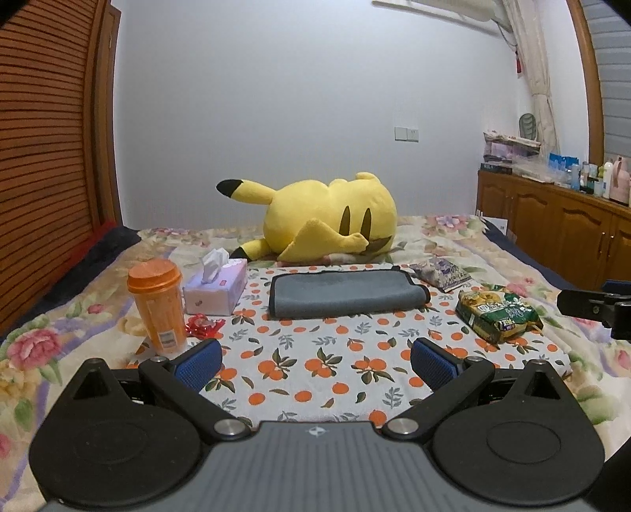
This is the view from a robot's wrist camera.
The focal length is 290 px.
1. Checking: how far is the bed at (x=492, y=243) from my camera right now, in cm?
~97.8cm
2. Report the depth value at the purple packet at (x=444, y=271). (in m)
~0.636m
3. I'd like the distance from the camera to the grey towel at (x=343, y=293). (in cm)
~56.1cm
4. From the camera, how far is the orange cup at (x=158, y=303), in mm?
~353mm
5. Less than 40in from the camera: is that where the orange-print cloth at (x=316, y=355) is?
Yep
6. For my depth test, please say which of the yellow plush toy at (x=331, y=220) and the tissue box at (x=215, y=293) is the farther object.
The yellow plush toy
